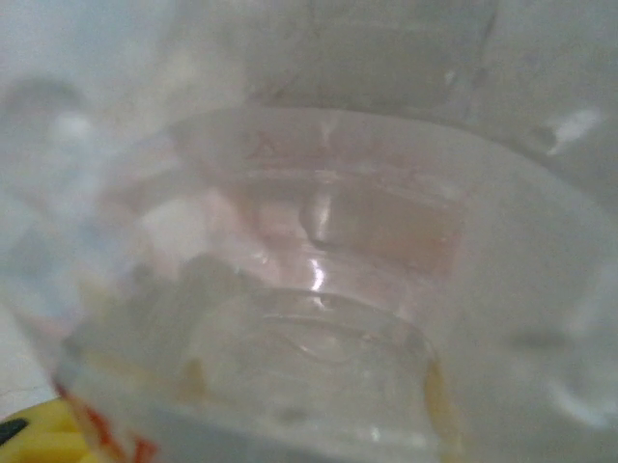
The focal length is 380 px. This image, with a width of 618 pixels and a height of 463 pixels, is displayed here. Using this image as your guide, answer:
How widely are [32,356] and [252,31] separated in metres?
0.15

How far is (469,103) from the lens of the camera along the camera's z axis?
0.07 meters

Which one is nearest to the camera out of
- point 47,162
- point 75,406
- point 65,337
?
point 75,406

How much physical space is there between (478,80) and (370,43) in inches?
0.81

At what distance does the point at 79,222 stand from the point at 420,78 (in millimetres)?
95

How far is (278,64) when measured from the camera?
0.07 m

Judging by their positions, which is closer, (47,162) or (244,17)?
(244,17)

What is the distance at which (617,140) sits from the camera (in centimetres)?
6.8

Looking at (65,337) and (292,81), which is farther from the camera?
(65,337)

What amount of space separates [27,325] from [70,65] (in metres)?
0.10

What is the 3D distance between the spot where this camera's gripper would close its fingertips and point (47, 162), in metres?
0.09

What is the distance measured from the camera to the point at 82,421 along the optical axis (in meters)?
0.06

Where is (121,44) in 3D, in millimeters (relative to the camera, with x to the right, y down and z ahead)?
(-38, -39, 77)

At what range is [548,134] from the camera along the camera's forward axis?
7.0 centimetres

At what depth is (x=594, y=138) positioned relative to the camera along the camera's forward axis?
6.8 centimetres

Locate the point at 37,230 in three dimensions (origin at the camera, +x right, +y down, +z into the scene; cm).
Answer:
(-7.8, -0.1, 11.0)

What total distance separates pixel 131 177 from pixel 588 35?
9.7 centimetres

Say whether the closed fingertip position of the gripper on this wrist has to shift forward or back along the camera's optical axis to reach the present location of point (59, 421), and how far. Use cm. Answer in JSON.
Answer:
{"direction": "back", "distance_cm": 3.1}

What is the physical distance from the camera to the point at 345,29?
68mm

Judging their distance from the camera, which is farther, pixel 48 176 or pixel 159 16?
pixel 48 176

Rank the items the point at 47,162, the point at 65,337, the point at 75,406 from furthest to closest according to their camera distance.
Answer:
1. the point at 65,337
2. the point at 47,162
3. the point at 75,406

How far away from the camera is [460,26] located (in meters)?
0.06

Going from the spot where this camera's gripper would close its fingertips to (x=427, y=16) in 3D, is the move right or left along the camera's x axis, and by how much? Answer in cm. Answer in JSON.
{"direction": "right", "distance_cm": 1.9}

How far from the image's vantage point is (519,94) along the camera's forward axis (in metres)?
0.07

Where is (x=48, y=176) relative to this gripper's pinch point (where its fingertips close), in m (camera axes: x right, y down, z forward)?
(-0.069, -0.050, 0.006)

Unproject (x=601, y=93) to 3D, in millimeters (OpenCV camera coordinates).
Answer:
(51, -24, 65)
